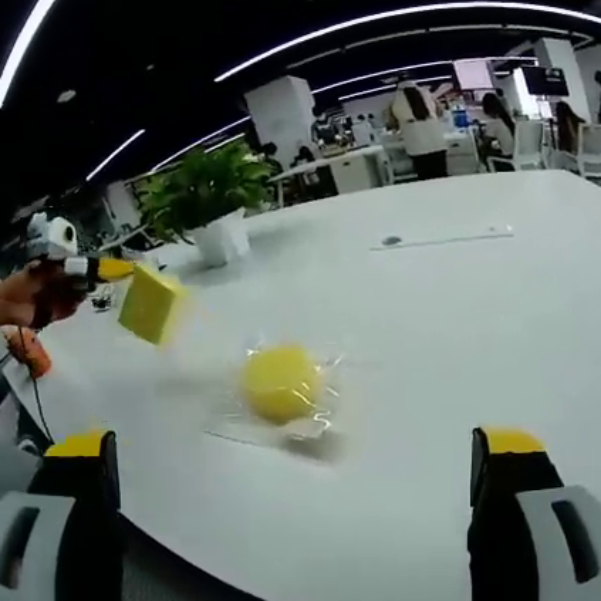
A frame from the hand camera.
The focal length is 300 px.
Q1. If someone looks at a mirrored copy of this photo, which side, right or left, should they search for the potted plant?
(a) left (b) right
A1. b

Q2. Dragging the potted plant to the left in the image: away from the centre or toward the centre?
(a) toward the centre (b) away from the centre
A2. b

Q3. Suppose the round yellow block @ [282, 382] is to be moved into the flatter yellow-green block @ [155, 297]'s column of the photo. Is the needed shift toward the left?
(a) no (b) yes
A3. b

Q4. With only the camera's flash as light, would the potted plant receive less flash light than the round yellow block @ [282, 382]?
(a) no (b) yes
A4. b

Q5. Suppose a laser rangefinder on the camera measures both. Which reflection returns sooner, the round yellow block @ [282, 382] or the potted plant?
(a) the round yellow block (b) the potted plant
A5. a

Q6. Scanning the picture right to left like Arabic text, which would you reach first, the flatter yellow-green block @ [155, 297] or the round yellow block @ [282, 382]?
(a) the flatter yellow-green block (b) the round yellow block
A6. b

